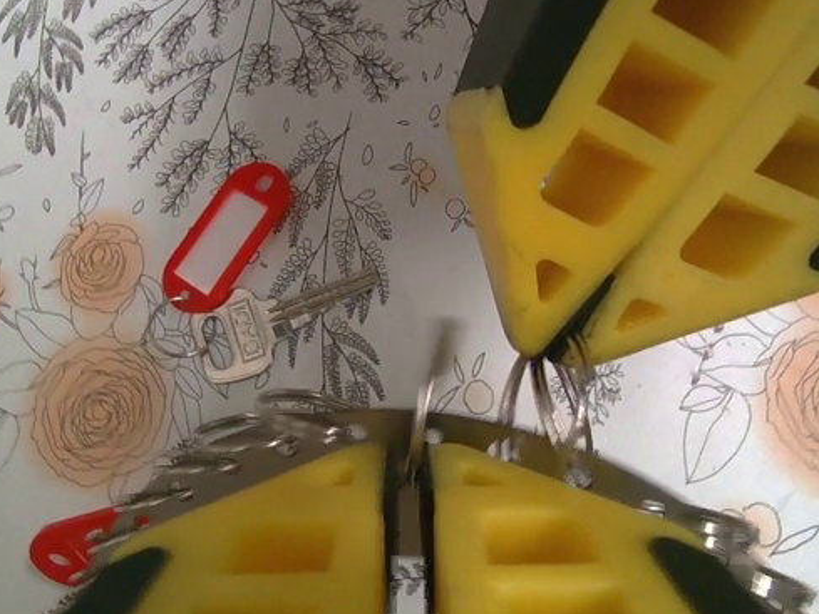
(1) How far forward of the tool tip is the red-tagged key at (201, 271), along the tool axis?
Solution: 3.6 inches.
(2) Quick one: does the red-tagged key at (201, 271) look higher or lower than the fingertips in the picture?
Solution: Higher.
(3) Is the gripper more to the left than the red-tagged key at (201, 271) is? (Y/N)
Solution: N.
